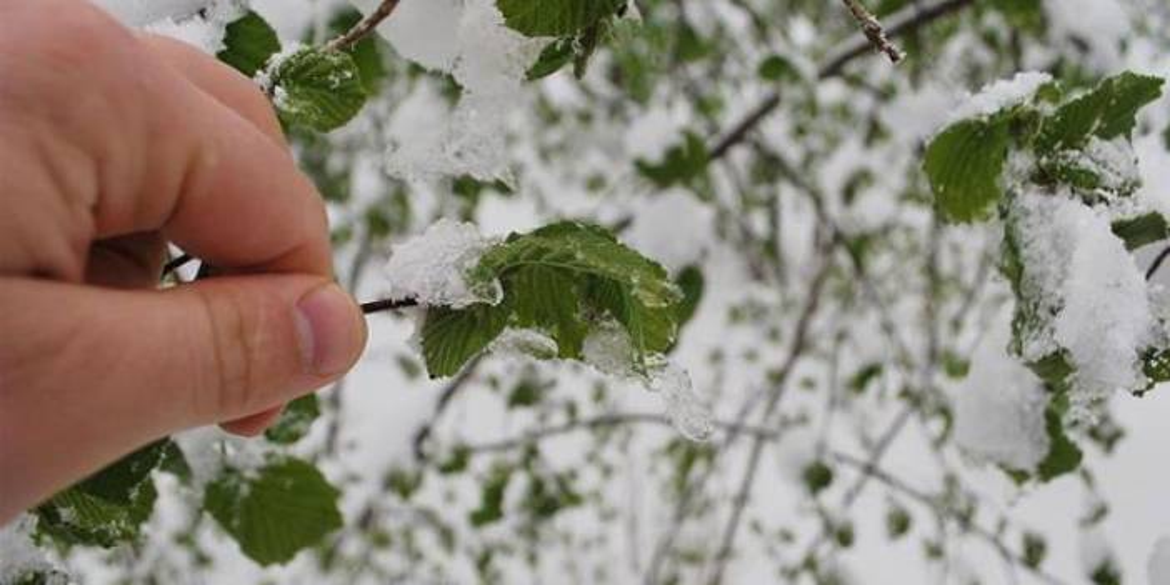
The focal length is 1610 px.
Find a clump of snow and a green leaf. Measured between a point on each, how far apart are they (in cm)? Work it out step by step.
Clump of snow: at (1082, 297), depth ≈ 29.4 cm
Green leaf: at (274, 509), depth ≈ 37.4 cm
Difference in the image plane ≈ 17.1 cm
Depth difference = 37.4 - 29.4 = 8.0 cm
Straight-line distance = √(difference in the image plane² + depth difference²) = √(17.1² + 8.0²) = 18.9 cm
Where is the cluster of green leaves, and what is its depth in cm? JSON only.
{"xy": [562, 299], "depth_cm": 27.7}
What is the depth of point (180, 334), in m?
0.224
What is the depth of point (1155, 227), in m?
0.301
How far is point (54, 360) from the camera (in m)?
0.210
